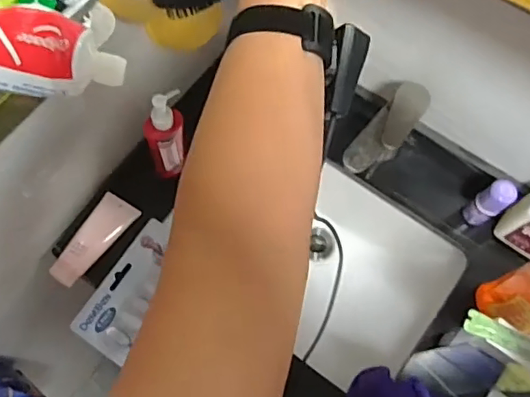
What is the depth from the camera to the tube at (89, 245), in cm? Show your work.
Opposite edges: (125, 201), (56, 281)
Real span across the line of sight ≈ 15.2 cm
Span in the image = √((125 - 56)² + (281 - 201)²) = 106 px
Focal length ≈ 540 px
Depth = focal length × real span / span in the image = 540 × 15.2 / 106 = 77.4 cm
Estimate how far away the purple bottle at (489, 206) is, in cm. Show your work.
Opposite edges: (464, 222), (515, 184)
Real span across the line of sight ≈ 8.7 cm
Span in the image = √((515 - 464)² + (222 - 184)²) = 64 px
Depth = focal length × real span / span in the image = 540 × 8.7 / 64 = 73.4 cm
